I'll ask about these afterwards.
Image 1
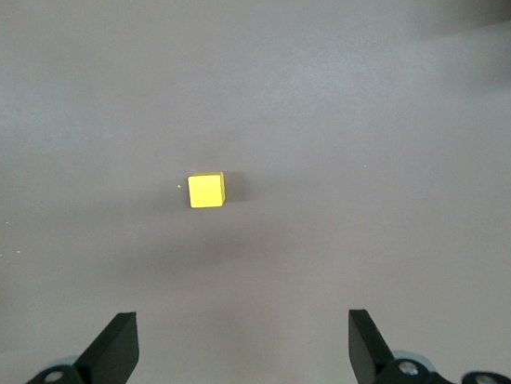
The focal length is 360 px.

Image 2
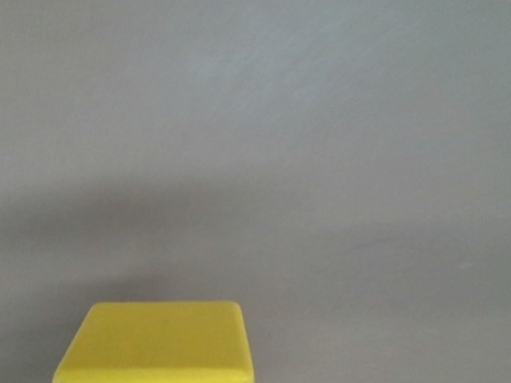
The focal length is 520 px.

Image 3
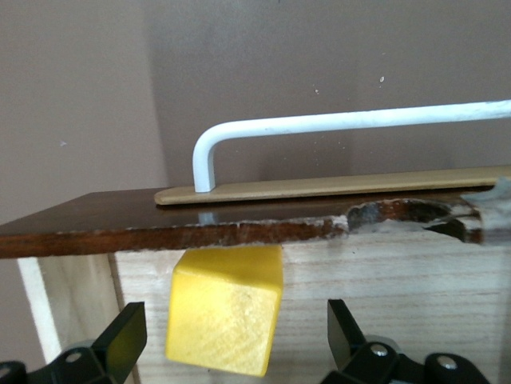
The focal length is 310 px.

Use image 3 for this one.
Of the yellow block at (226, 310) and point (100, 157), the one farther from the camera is point (100, 157).
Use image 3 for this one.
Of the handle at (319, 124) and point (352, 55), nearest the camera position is the handle at (319, 124).
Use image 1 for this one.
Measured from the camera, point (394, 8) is 53cm away.
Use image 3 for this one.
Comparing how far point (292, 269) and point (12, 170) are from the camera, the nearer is point (292, 269).
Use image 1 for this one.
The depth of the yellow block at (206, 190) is 55cm.
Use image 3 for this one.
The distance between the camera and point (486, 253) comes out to 18cm.
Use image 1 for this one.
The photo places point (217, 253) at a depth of 63cm.
